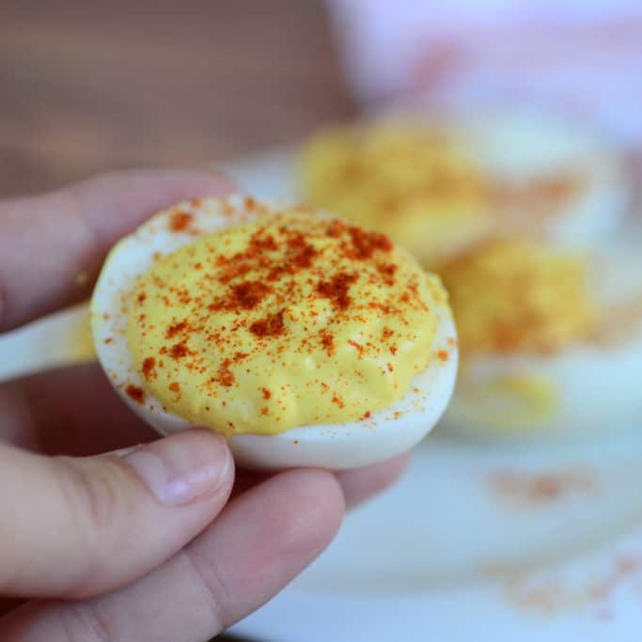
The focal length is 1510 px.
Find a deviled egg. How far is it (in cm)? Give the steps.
Location: (275, 332)
Endpoints: (96, 286), (454, 378)
Apparent size = √((454 − 96)² + (378 − 286)²) = 370 px
Physical size ≈ 5.5 cm
Distance from the camera = focal length × physical size ÷ apparent size = 1510 × 5.5 ÷ 370 = 22.4 cm
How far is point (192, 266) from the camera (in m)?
0.232
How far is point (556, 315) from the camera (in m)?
0.303
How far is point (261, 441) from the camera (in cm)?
22.0
